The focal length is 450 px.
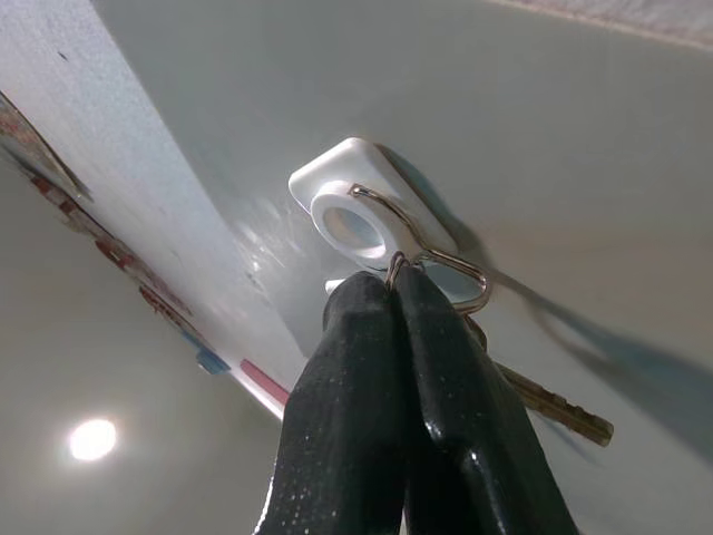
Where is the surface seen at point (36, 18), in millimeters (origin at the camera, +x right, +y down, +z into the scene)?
(-159, -121, 224)

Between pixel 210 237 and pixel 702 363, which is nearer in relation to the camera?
pixel 702 363

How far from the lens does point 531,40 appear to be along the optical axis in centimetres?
6.6

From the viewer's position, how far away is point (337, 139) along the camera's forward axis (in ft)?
0.38

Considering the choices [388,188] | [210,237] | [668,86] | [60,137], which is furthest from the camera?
[60,137]

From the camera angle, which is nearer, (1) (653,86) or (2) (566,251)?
(1) (653,86)

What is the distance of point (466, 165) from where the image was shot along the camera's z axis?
0.09 m

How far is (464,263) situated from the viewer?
0.12m

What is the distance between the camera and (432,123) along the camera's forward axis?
8.9 cm

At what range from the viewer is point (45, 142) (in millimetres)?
513

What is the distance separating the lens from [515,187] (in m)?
0.09

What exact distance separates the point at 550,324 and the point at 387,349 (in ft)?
0.22

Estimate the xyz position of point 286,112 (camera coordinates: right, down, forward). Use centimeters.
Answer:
(-1.9, -4.1, 12.3)

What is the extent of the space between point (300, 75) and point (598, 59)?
6.6 centimetres

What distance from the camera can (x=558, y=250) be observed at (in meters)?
0.09

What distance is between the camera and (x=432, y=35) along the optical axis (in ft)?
0.24

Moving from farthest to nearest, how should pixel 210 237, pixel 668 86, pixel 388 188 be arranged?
pixel 210 237 > pixel 388 188 > pixel 668 86

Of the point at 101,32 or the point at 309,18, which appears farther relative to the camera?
the point at 101,32

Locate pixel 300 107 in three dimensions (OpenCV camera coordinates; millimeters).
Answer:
(-15, -40, 117)

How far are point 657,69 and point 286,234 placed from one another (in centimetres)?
14.9

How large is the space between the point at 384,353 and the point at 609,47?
52mm

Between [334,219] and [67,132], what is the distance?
35.1cm
